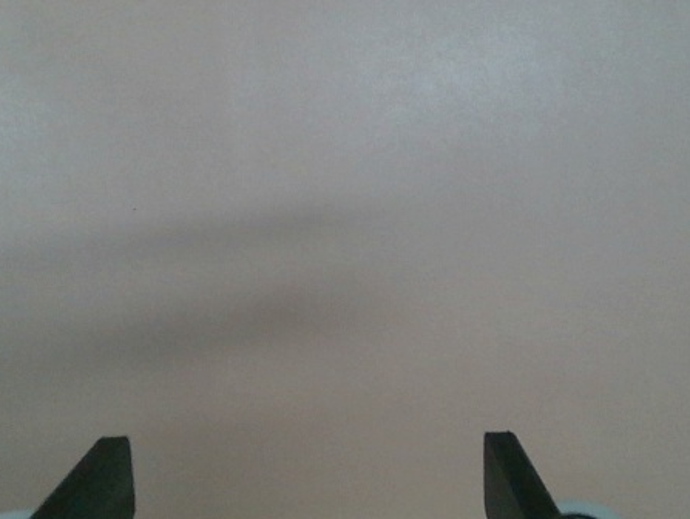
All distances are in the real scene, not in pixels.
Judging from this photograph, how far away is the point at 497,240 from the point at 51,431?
529 millimetres

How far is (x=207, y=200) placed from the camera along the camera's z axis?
2.009 ft

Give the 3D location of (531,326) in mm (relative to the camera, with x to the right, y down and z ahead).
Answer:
(196, 70, 628)

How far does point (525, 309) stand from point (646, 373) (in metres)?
0.148

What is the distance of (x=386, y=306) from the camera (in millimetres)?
629

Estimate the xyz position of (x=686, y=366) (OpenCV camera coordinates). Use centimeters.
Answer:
(36.1, 11.3, 63.1)

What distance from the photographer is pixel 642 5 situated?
0.556 meters

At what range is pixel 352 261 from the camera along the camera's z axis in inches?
24.43

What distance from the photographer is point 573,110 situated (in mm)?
580

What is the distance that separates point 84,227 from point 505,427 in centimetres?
49.5

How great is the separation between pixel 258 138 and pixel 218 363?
0.800ft

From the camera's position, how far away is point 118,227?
0.622 meters

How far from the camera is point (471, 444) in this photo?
2.157 ft

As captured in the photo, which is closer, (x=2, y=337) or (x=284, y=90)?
(x=284, y=90)

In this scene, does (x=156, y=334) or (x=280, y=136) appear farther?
(x=156, y=334)

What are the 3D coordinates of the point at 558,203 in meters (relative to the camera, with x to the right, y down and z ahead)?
(0.216, -0.057, 0.600)

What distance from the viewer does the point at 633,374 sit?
0.635m

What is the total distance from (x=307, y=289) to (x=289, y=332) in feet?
0.168

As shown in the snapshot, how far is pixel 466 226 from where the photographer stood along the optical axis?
608 mm

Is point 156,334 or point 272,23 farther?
point 156,334

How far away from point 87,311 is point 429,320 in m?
0.364
